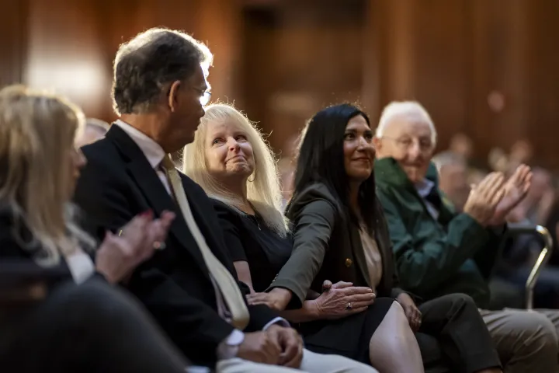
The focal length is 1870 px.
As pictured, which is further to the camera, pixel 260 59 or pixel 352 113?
pixel 260 59

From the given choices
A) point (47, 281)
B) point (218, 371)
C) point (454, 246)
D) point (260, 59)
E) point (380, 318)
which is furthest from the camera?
point (260, 59)

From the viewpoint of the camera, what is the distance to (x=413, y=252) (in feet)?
21.0

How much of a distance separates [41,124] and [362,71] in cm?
1581

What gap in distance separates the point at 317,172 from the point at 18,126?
2537mm

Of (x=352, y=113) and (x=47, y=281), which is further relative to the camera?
(x=352, y=113)

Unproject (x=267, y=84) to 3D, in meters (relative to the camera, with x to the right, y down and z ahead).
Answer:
(-0.12, -1.05, 19.33)

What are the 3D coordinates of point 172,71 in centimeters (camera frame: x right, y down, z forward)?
(-25, -27, 439)

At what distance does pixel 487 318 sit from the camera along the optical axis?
20.9ft

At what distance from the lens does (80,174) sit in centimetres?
417

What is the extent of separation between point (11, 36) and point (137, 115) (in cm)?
1045

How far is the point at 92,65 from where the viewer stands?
1589 centimetres

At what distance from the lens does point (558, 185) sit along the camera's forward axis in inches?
588

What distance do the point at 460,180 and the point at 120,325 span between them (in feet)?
25.0

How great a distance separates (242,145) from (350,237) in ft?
1.48

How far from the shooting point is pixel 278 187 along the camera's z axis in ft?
19.3

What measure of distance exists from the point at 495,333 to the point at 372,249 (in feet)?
2.21

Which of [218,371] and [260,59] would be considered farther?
[260,59]

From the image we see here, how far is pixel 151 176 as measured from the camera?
14.1 feet

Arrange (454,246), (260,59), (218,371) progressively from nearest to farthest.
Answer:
(218,371), (454,246), (260,59)

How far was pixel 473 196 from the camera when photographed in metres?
6.42

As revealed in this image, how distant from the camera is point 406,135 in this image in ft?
24.2

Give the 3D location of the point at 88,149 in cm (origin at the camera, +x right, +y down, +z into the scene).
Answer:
(-44, -8, 429)
